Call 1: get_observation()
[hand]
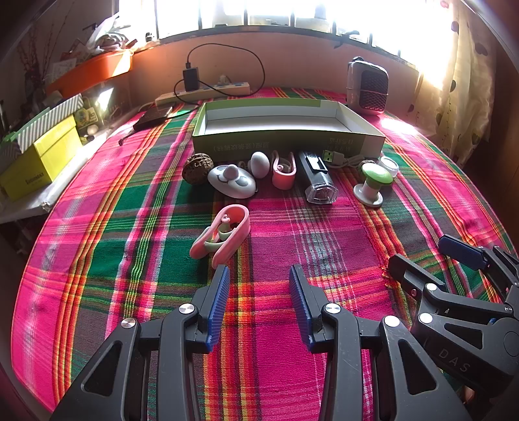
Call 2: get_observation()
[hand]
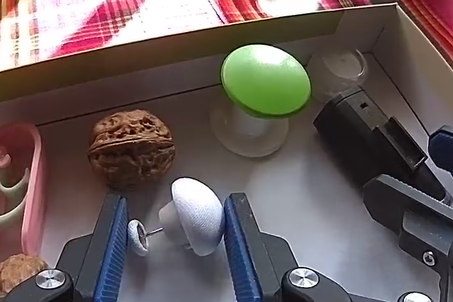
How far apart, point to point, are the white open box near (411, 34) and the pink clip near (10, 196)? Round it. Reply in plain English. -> The estimated distance from the pink clip near (10, 196) to the white open box near (411, 34) is 19 cm.
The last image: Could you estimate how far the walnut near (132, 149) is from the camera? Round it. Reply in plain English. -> The walnut near (132, 149) sits 12 cm from the camera.
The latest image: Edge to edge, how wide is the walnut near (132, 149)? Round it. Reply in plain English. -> For the walnut near (132, 149), the width is 3 cm.
